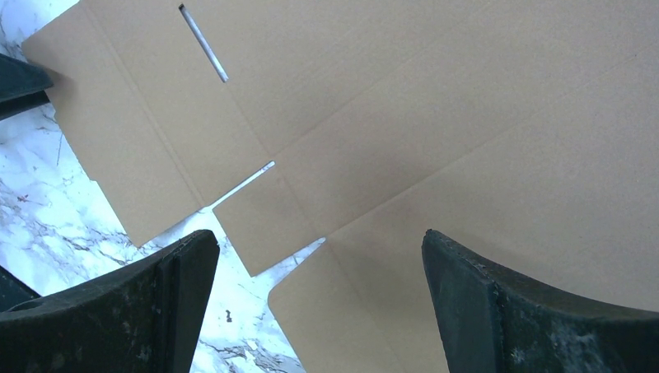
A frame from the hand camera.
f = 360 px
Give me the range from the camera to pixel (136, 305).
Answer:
about 88 millimetres
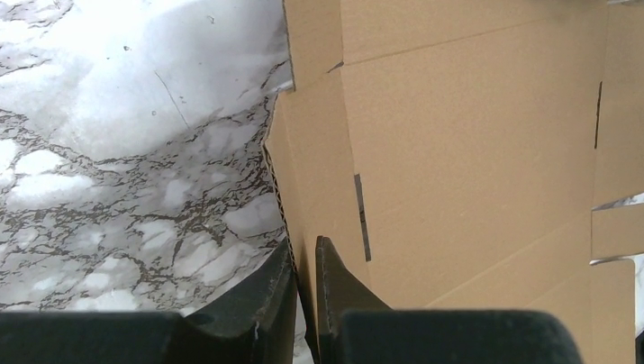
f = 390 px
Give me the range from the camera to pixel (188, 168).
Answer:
about 208 millimetres
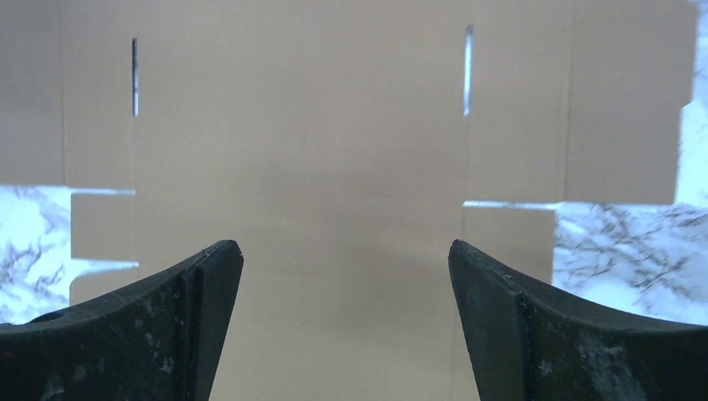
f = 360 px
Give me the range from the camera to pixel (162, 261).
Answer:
about 289 millimetres
